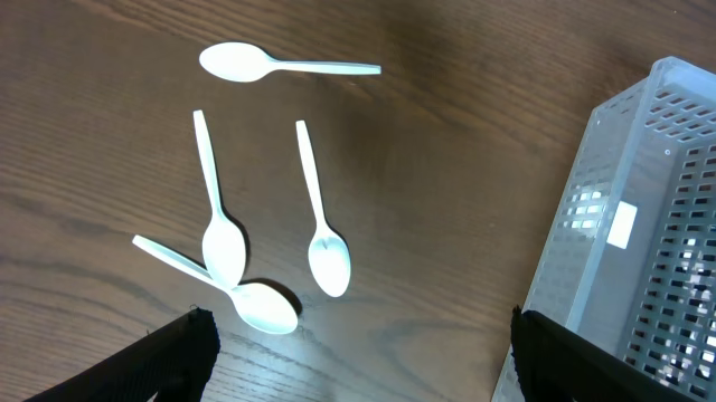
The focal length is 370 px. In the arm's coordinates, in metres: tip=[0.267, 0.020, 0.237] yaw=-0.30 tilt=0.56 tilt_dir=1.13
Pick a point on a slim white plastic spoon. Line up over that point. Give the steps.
Slim white plastic spoon: pixel (262, 306)
Spot straight below the gripper: (337, 261)
Gap right in the picture ≈ -0.067 m
Gap up in the picture ≈ -0.041 m
Picture right, in the arm's axes = (cos(yaw), sin(yaw)) = (cos(-0.30), sin(-0.30)) = (0.955, -0.296)
Picture up, in the arm's axes = (-sin(yaw), cos(yaw)) = (0.296, 0.955)
Move = gap right × picture right + gap up × picture up = -0.067 × (0.955, -0.296) + (-0.041) × (0.296, 0.955) = (-0.076, -0.019) m
Target = tip + move = (0.267, 0.020) + (-0.076, -0.019) = (0.191, 0.001) m
Distance to move = √((-0.076)² + (-0.019)²) = 0.078 m
Lined up before moving (within 0.02 m)? 0.078 ≥ 0.02, so no
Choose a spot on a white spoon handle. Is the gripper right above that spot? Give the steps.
White spoon handle: pixel (199, 123)
Spot straight below the gripper: (337, 261)
Gap right in the picture ≈ -0.132 m
Gap up in the picture ≈ 0.129 m
Picture right, in the arm's axes = (cos(yaw), sin(yaw)) = (cos(-0.30), sin(-0.30)) = (0.955, -0.296)
Picture up, in the arm's axes = (-sin(yaw), cos(yaw)) = (0.296, 0.955)
Move = gap right × picture right + gap up × picture up = -0.132 × (0.955, -0.296) + 0.129 × (0.296, 0.955) = (-0.088, 0.162) m
Target = tip + move = (0.267, 0.020) + (-0.088, 0.162) = (0.179, 0.182) m
Distance to move = √((-0.088)² + 0.162²) = 0.184 m
Lined up (within 0.02 m)? 0.184 ≥ 0.02, so no
